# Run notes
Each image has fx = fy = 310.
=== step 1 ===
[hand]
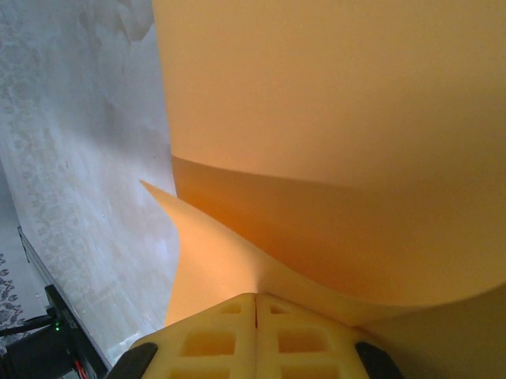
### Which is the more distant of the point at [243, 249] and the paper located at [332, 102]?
point at [243, 249]

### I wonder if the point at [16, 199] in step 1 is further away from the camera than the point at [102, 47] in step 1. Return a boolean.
true

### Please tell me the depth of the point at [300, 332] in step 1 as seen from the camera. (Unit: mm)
71

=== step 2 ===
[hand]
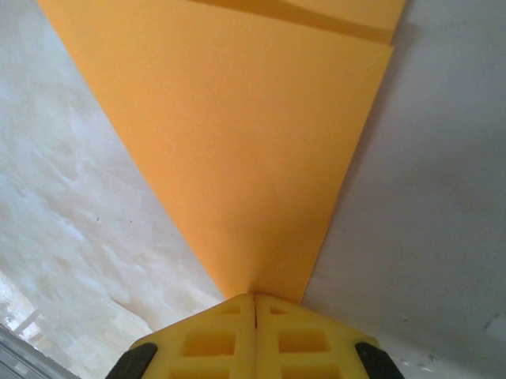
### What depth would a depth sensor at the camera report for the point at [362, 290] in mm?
76

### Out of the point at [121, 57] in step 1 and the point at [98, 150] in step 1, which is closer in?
point at [121, 57] in step 1

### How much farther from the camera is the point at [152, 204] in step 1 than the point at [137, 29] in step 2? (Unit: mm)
57

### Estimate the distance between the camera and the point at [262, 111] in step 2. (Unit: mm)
67

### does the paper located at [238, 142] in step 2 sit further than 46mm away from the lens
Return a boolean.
true

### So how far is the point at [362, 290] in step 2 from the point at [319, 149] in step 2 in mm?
37

